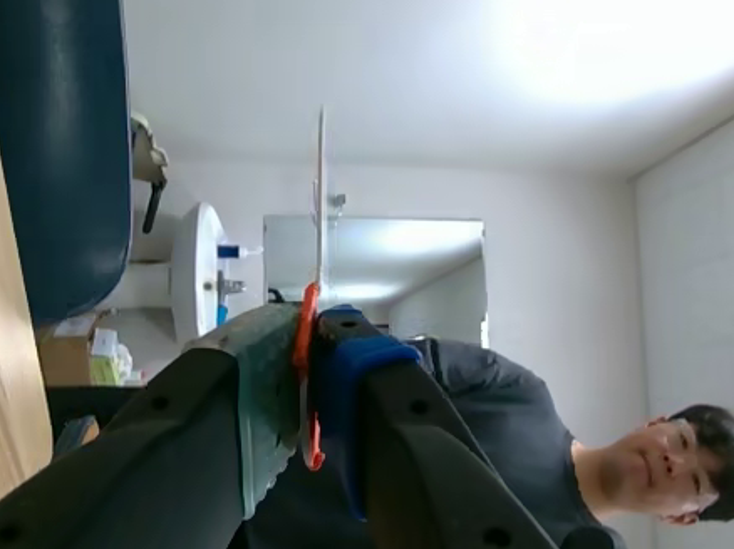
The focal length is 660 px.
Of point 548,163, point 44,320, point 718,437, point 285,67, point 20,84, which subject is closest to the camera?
point 20,84

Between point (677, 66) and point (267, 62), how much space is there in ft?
4.234

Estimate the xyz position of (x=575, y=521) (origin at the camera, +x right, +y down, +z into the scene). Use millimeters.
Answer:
(338, 401, 1036)

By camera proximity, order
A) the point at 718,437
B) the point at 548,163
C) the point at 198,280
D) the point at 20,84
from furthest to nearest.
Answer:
the point at 548,163, the point at 198,280, the point at 718,437, the point at 20,84

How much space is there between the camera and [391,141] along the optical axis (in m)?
2.662

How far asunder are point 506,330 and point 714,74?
1.267 m

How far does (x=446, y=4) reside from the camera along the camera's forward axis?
180.4 cm

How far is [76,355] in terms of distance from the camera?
2.158 m

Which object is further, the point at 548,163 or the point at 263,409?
the point at 548,163

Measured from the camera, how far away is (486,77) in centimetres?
218.2

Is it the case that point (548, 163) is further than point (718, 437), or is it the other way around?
point (548, 163)

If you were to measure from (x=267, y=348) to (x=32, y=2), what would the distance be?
497 mm

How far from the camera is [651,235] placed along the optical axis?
2.861 meters

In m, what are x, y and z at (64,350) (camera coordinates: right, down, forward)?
(-1.008, 0.255, 2.171)

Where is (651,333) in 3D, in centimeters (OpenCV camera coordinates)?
(123.9, 26.1, 283.3)

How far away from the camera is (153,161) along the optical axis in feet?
8.480

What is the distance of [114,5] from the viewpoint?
551 millimetres

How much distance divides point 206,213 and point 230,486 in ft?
7.953

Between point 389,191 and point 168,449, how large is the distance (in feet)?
9.381

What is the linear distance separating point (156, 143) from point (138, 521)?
2.808 m

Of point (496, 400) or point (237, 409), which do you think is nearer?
point (237, 409)

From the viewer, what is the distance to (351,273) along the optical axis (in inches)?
127.65

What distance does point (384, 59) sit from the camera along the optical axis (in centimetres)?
207.6
